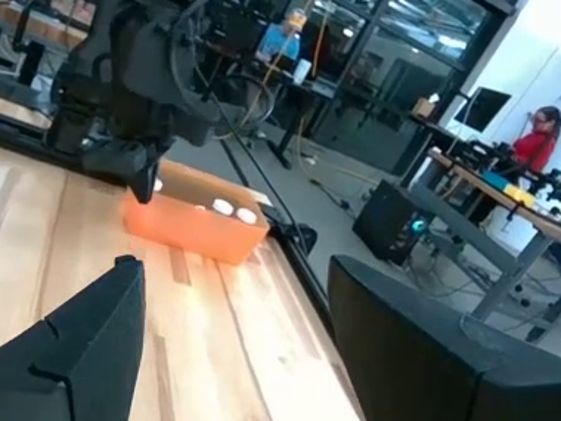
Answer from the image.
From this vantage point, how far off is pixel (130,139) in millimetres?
466 millimeters.
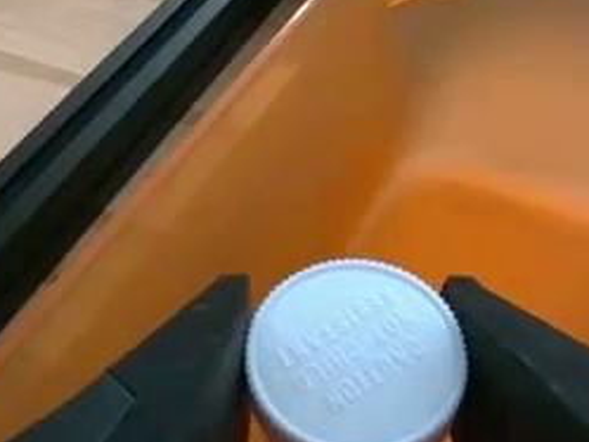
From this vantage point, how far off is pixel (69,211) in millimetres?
191 millimeters.
